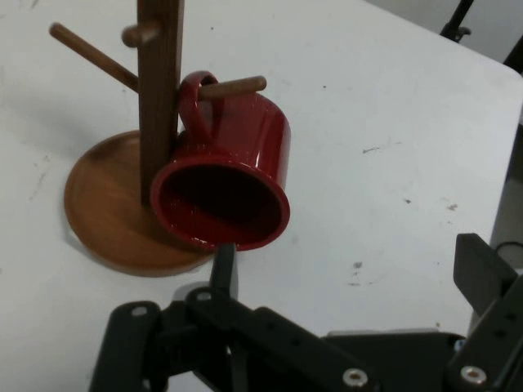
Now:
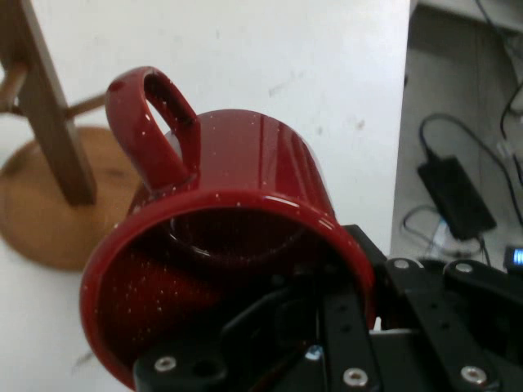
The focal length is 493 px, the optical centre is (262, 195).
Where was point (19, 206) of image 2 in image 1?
[95, 189]
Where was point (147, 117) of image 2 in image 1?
moved
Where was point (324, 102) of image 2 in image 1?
[417, 174]
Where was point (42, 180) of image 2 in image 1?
[125, 171]
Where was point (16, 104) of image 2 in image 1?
[134, 74]
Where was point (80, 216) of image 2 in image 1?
[150, 215]
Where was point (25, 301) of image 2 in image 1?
[70, 285]
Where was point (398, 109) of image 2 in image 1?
[496, 201]
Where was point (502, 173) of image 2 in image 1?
out of view
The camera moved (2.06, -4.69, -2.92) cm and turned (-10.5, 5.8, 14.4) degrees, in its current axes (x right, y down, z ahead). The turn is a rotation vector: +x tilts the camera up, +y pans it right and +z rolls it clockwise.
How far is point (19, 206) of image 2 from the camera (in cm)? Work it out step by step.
In image 1: (95, 189)
Lens distortion: small
Without the rotation = (95, 189) rotated by (10.5, -5.8, -14.4) degrees = (28, 147)
Shift in y = 147 - 206 = -59 px
Pixels from centre = 147 - 195 = -48 px
Depth = (focal length * move down - pixels from centre * move ahead) / shift = (493 * (-4.69) - (-48) * (-2.92)) / (-59) = (-2312.17 - 140.16) / (-59) = -2452.33 / (-59) = 41.6 cm
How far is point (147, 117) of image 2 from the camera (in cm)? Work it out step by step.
In image 1: it moved, so can't triangulate
Estimated depth ~ 13.2 cm
